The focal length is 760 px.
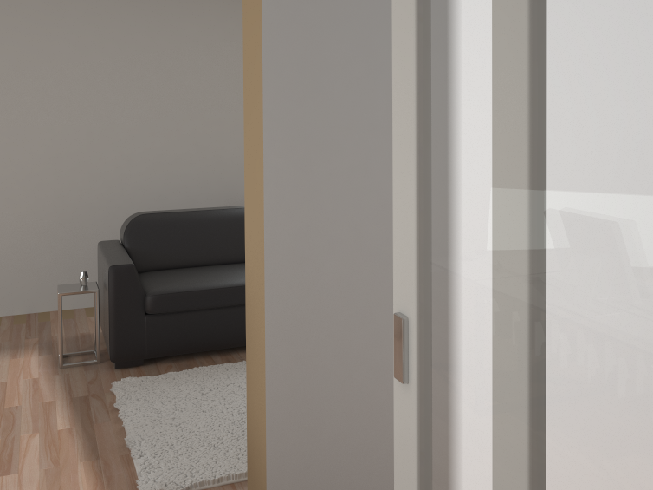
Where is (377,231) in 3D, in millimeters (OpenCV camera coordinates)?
(177, -49, 2682)

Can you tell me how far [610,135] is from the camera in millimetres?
1138

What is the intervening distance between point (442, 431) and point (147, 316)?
11.2 ft

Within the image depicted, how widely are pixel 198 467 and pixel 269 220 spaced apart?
151 centimetres

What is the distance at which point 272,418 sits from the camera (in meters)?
2.66

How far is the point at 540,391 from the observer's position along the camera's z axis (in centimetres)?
138

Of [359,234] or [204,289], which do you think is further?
[204,289]

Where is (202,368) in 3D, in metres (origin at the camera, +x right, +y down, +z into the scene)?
(-0.74, 0.72, 4.79)

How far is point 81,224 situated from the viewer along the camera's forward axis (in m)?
6.19

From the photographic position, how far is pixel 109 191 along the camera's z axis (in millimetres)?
6217

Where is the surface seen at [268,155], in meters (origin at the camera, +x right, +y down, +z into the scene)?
(-0.19, -0.29, 2.50)

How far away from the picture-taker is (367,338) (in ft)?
8.98

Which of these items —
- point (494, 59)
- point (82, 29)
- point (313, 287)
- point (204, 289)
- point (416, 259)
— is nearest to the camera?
point (494, 59)

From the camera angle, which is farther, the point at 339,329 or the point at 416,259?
the point at 339,329

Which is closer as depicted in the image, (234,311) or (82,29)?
(234,311)

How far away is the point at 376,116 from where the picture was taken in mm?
2605

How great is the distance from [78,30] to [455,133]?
5.09 m

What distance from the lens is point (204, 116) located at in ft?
20.9

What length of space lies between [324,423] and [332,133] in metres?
0.99

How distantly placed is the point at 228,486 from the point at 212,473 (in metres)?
0.10

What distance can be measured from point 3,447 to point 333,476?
6.30 ft

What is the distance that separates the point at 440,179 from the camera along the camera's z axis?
64.9 inches

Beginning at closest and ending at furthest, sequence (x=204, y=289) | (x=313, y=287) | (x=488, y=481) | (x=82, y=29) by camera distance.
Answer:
(x=488, y=481) → (x=313, y=287) → (x=204, y=289) → (x=82, y=29)
